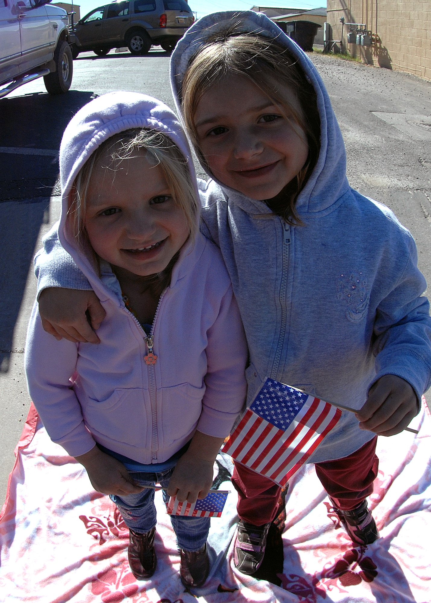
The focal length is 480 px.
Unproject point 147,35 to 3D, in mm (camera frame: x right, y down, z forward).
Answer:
(-1995, -7852, 14195)

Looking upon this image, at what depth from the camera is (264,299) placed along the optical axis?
1.54 meters

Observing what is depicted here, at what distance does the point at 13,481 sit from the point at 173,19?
14609 mm

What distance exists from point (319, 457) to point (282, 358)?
495 millimetres

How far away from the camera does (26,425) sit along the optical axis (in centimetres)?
257

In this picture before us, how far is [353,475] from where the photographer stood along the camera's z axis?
6.28ft

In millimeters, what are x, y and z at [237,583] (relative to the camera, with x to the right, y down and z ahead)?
(93, 1191, 2027)

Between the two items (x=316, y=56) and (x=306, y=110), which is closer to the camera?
(x=306, y=110)

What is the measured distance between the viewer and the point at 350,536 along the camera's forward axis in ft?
7.13

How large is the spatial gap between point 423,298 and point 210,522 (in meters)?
1.24

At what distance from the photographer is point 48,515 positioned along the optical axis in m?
2.27

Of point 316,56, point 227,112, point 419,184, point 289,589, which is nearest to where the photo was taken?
point 227,112

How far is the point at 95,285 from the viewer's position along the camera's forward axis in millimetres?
1395

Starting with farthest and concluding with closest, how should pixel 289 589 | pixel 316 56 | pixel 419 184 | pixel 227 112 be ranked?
1. pixel 316 56
2. pixel 419 184
3. pixel 289 589
4. pixel 227 112

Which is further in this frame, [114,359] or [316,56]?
[316,56]

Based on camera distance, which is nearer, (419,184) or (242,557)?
(242,557)

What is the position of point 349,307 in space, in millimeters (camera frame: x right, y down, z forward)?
(420, 20, 1510)

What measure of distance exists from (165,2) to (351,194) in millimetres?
15061

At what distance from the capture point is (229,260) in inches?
62.2

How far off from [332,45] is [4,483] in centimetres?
1869

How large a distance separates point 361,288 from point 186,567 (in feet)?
4.47

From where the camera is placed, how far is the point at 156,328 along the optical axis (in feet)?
4.79

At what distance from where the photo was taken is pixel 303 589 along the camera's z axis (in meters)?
2.00
